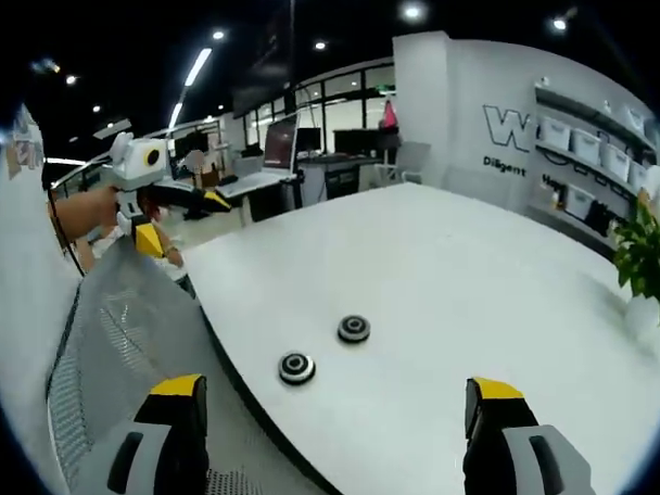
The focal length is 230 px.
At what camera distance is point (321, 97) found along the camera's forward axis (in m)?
3.685

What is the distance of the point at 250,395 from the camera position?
0.229m

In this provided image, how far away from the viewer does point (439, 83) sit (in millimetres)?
1763

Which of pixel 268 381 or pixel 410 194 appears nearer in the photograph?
pixel 268 381

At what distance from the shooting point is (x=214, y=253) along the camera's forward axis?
0.534 meters

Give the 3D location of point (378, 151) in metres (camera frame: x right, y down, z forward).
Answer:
(0.594, -1.219, 2.673)

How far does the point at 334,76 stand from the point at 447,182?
3.485 meters

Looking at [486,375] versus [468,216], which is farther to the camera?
[468,216]

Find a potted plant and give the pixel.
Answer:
[648, 263]

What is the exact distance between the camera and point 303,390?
0.220 meters

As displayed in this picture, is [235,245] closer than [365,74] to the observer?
Yes

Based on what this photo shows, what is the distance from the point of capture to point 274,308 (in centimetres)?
34.7

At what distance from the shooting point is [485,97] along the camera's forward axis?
5.384ft

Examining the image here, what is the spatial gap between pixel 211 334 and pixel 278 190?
2325 mm

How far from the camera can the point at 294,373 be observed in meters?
0.225

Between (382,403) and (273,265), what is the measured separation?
1.131ft

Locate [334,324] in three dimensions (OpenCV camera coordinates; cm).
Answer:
(0.7, 10.9, 31.5)

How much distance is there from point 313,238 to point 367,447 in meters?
0.482
